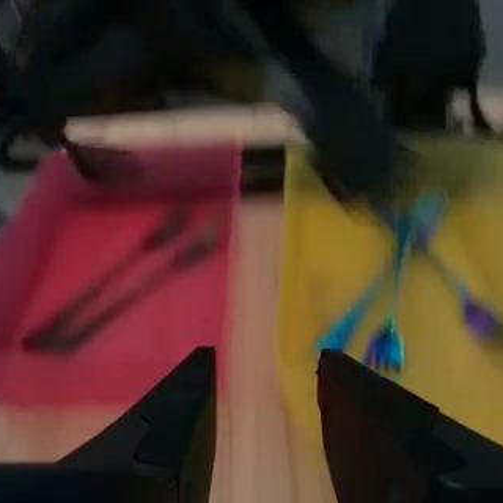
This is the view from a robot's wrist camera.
What side-to-side motion aligns the claw with the red tray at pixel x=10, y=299? Answer in a sentence. In the left-right direction, the red tray is displaced from the claw by 18.7 cm to the left.
What is the depth gap between the gripper fingertips and the red tray, along the approach direction only? Answer in a sentence. Projected onto the approach axis, the distance from the fingertips to the red tray comes to 27.5 cm.
